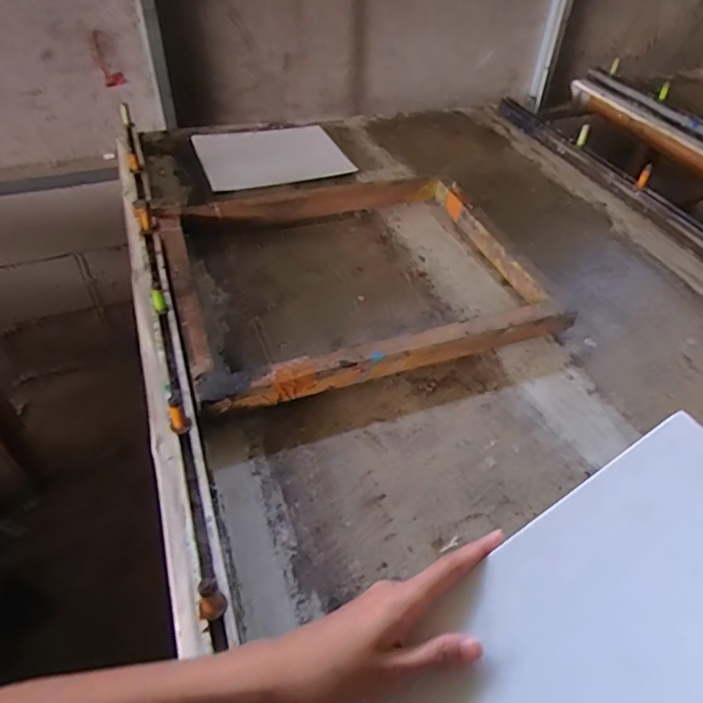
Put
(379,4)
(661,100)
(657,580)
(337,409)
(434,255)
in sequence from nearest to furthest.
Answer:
1. (657,580)
2. (337,409)
3. (434,255)
4. (661,100)
5. (379,4)

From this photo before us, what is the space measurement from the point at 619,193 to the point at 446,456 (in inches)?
28.71

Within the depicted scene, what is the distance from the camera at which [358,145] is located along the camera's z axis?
3.789 ft

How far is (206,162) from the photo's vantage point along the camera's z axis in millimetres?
1035

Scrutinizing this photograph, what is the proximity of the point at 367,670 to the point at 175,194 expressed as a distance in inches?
33.53

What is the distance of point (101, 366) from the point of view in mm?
1713

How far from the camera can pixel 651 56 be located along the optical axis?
1.92m

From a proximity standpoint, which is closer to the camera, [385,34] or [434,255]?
[434,255]

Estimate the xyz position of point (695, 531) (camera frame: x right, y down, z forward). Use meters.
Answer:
(0.211, 0.110, 0.320)

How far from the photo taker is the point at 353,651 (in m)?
0.30

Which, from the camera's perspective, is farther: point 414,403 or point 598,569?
point 414,403

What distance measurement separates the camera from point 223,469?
0.58 meters

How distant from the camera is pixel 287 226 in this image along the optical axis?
898 mm

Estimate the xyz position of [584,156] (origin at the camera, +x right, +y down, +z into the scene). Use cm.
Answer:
(50.1, -41.9, 110.7)

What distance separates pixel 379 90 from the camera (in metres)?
1.68

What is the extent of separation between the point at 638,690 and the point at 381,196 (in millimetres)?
814

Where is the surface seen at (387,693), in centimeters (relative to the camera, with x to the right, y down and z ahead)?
(2.0, 18.6, 29.7)

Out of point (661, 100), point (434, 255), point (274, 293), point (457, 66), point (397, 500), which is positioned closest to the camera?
point (397, 500)

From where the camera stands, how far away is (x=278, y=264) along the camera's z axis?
841mm

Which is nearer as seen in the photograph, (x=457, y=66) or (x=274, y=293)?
(x=274, y=293)

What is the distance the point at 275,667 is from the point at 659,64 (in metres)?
2.43

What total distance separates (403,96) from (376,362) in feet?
4.56

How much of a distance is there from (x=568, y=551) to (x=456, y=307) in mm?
489
